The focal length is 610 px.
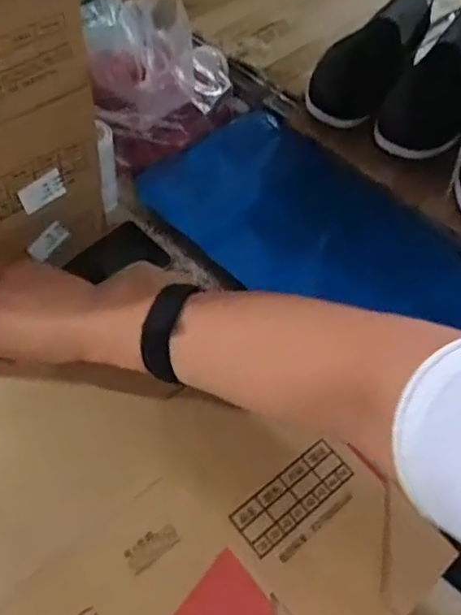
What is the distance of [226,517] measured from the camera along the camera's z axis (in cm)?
44.4

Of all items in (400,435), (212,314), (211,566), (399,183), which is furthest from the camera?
(399,183)

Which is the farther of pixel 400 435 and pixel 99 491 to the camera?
pixel 99 491

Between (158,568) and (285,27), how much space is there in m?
0.820

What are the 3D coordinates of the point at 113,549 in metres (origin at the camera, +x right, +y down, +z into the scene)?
(-0.081, 0.167, 0.426)

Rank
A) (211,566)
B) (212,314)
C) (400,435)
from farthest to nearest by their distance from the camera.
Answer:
(211,566), (212,314), (400,435)

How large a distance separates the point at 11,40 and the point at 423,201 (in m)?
0.510

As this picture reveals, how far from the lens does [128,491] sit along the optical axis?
0.446 meters

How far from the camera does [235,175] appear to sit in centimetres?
78.5

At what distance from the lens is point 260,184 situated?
775 mm

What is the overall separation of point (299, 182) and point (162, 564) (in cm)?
49.7

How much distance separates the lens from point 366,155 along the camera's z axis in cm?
77.5

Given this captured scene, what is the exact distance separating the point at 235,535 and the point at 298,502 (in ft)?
0.180

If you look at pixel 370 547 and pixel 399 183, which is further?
pixel 399 183

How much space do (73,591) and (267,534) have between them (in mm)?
138

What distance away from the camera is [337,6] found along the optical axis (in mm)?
948

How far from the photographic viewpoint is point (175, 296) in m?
0.413

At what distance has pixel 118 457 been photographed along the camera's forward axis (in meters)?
0.455

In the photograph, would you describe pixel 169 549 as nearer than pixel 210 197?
Yes

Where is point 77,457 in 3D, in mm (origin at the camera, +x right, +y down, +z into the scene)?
(-112, 110, 450)

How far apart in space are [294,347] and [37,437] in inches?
8.63

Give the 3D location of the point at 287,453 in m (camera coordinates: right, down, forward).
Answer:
(0.044, 0.113, 0.477)

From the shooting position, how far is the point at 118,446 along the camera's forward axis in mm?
459
